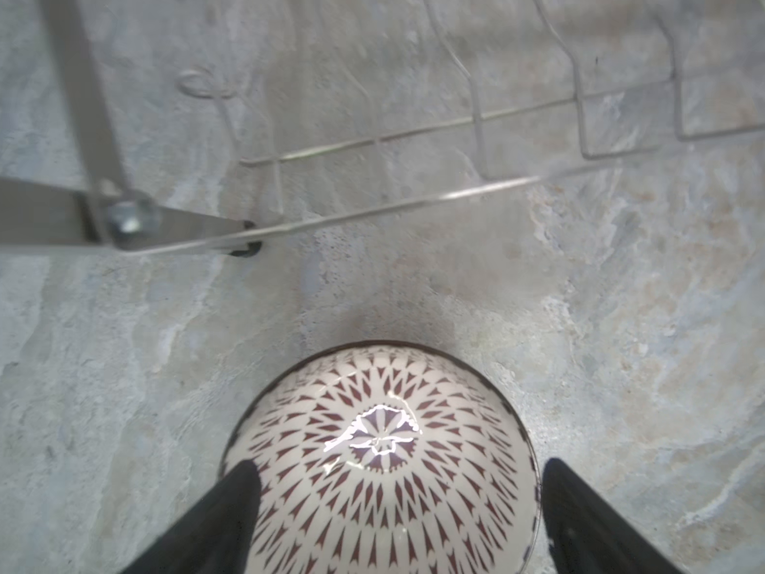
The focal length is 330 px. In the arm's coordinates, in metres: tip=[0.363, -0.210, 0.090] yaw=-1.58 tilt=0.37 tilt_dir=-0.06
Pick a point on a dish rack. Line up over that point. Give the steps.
Dish rack: at (35, 216)
Going straight down, the gripper lands at: (395, 407)
Error right in the image ≈ -0.072 m
Error up in the image ≈ 0.067 m
Image right, in the arm's axes = (cos(yaw), sin(yaw)) = (cos(-1.58), sin(-1.58)) = (-0.009, -1.000)
Image up, in the arm's axes = (-sin(yaw), cos(yaw)) = (1.000, -0.009)
Move = error right * image right + error up * image up = -0.072 * (-0.009, -1.000) + 0.067 * (1.000, -0.009) = (0.068, 0.071) m
Target = tip + move = (0.363, -0.210) + (0.068, 0.071) = (0.431, -0.139) m
Distance to move = sqrt(0.068^2 + 0.071^2) = 0.098 m
Lined up already (within 0.02 m)? 0.098 >= 0.02, so no
